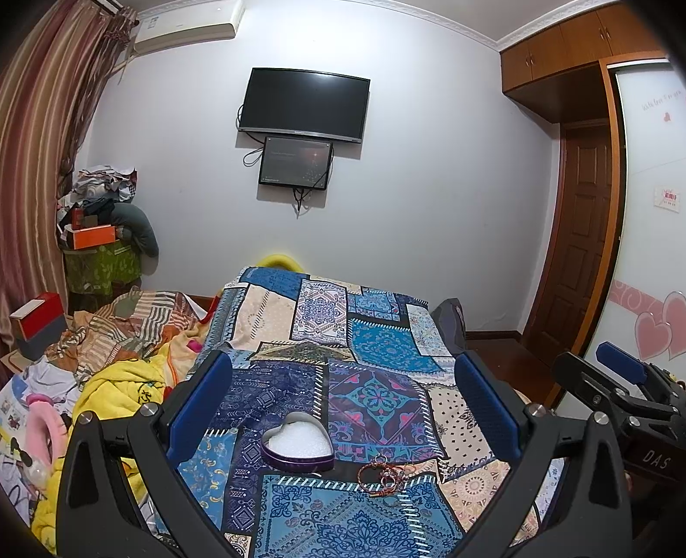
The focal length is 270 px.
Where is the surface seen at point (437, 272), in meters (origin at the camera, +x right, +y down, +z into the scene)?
(0.658, -0.045, 1.777)

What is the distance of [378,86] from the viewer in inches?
53.50

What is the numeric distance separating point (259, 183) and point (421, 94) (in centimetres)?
120.2

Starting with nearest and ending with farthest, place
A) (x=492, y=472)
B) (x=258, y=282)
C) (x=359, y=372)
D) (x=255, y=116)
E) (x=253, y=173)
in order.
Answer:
(x=492, y=472)
(x=359, y=372)
(x=258, y=282)
(x=255, y=116)
(x=253, y=173)

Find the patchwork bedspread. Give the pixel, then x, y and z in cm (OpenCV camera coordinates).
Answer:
(385,340), at (13.7, 19.5, 82.9)

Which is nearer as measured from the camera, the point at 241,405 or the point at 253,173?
the point at 241,405

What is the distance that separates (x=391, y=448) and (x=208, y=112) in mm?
1855

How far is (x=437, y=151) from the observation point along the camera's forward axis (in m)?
1.529

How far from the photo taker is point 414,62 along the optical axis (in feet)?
4.306

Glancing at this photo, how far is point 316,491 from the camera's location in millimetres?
256

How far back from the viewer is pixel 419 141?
1499 mm

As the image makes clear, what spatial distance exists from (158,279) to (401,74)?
216.1cm

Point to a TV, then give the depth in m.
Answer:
(306, 104), 1.294 m

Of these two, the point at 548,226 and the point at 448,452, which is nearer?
the point at 448,452

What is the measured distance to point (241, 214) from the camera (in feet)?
4.955

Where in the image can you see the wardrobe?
[646,257]

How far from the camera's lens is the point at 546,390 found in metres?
1.311

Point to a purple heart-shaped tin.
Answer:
(297, 444)

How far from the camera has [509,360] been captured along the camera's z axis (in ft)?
5.607

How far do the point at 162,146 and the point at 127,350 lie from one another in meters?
1.370

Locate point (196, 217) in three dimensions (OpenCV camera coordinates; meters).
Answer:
(-0.922, -0.387, 1.471)
